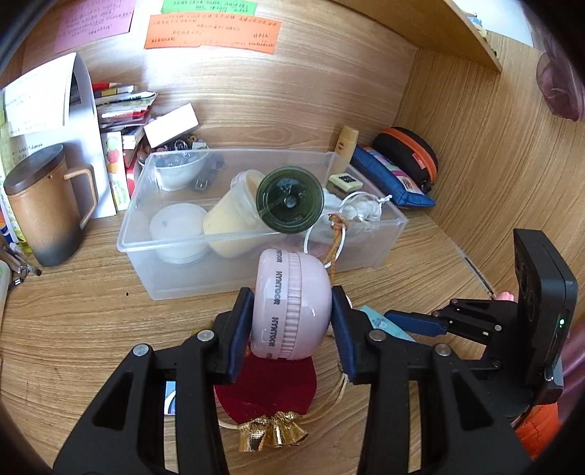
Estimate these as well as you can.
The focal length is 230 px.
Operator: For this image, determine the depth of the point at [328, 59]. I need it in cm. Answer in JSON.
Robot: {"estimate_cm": 30.8}
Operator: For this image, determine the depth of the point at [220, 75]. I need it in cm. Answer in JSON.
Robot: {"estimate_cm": 27.2}
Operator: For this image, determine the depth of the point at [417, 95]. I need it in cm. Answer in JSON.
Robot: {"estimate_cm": 36.8}
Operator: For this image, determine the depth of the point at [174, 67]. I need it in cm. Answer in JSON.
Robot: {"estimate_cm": 23.0}
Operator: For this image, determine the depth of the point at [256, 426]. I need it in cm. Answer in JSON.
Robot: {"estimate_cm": 9.7}
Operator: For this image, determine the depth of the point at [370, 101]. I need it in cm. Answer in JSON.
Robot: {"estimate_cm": 39.8}
